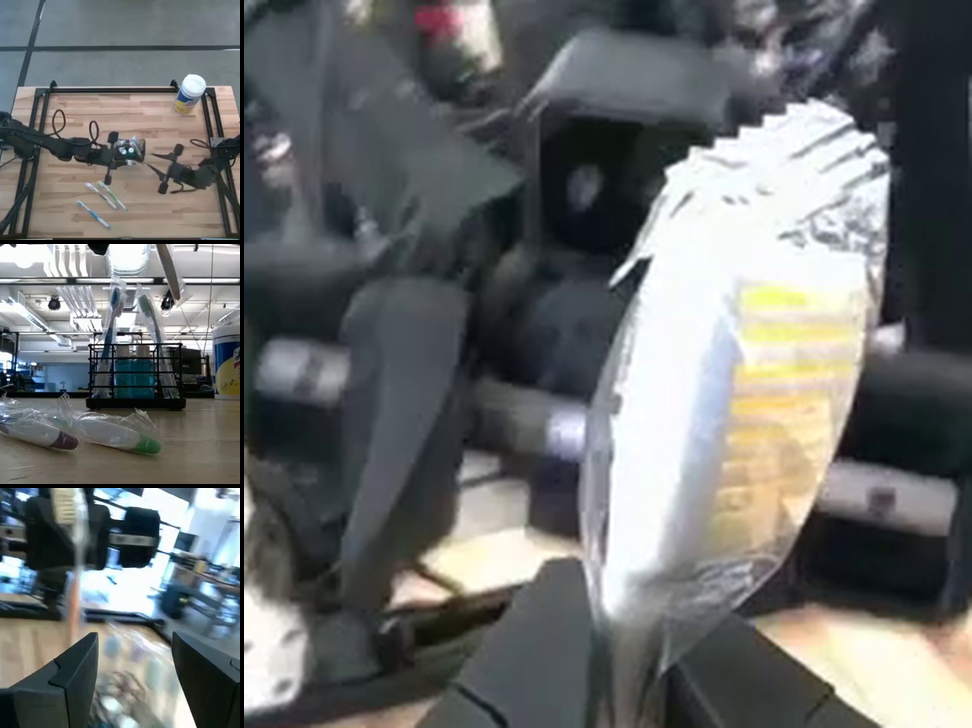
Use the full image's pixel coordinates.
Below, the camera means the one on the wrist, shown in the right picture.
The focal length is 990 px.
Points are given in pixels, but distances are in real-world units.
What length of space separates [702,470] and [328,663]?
0.555 meters

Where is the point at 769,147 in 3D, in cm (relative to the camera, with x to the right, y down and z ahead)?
(1.4, -1.9, 9.0)

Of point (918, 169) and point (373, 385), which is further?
point (918, 169)

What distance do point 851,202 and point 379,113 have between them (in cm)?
28.9

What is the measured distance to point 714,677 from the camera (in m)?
0.080

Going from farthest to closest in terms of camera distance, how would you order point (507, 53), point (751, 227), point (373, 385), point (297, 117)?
point (297, 117) > point (507, 53) > point (373, 385) > point (751, 227)

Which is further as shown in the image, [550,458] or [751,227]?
[550,458]

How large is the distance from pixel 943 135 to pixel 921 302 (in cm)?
9.0

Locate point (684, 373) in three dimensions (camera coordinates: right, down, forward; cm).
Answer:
(0.6, 0.1, 8.3)

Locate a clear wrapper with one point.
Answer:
(735, 400)

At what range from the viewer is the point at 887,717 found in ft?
1.695

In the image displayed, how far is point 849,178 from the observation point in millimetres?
89

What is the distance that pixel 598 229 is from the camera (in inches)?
8.67

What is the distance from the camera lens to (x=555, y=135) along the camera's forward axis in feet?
0.697

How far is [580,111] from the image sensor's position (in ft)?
0.686

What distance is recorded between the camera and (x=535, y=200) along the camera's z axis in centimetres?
22.1

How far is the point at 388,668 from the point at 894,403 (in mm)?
468

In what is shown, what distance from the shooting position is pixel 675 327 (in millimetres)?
83
